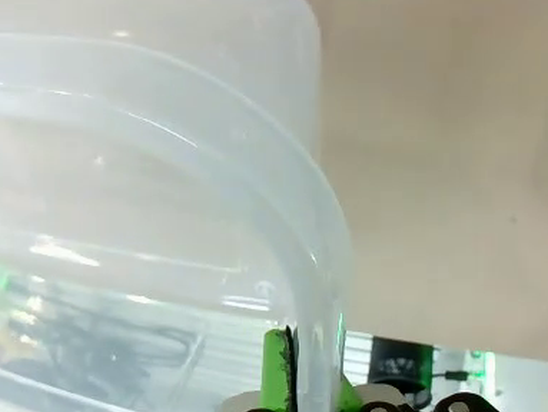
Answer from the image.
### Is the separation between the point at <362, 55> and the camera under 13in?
yes

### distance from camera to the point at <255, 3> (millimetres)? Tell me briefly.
The distance from the camera to the point at <255, 3> is 247mm.

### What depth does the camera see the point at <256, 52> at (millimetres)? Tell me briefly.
The distance from the camera to the point at <256, 52> is 257mm.

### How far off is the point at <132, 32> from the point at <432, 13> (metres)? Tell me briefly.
The actual distance between the point at <432, 13> and the point at <132, 32> is close to 0.157m.

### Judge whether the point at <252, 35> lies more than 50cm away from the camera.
no

